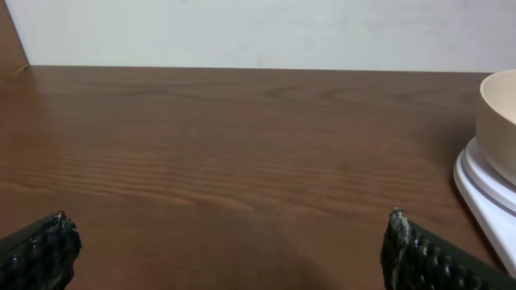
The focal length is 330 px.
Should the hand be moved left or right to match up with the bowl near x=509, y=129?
Right.
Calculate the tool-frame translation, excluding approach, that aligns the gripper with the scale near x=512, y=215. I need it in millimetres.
Right: 234 mm, then down: 116 mm.
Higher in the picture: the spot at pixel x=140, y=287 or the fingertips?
The fingertips.
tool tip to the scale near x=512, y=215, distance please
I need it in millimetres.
295 mm.
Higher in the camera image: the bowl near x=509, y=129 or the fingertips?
The bowl near x=509, y=129.
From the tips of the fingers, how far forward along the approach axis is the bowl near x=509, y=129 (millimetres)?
150 mm.
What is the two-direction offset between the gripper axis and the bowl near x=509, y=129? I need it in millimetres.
Right: 214 mm, then down: 43 mm.
